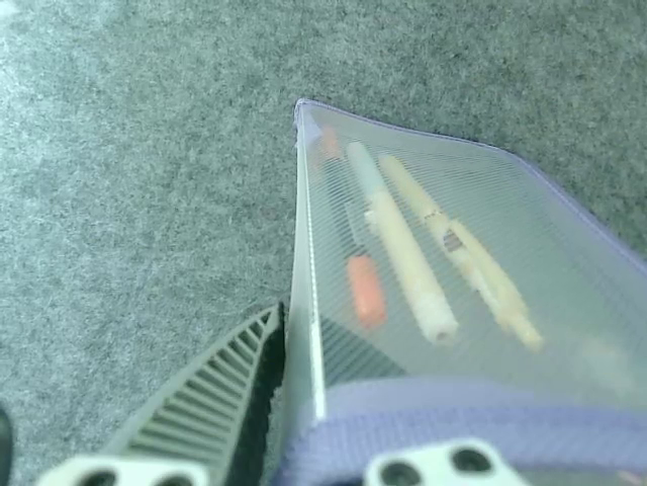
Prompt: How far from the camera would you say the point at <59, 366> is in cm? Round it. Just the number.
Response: 25

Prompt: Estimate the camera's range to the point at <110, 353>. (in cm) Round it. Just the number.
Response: 25

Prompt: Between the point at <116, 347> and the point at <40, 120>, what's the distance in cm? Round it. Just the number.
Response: 12

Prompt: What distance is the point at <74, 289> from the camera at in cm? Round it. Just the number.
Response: 24

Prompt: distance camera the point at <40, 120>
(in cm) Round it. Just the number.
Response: 22

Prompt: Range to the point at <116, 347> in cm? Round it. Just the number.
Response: 25

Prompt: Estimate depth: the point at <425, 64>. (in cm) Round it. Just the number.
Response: 23

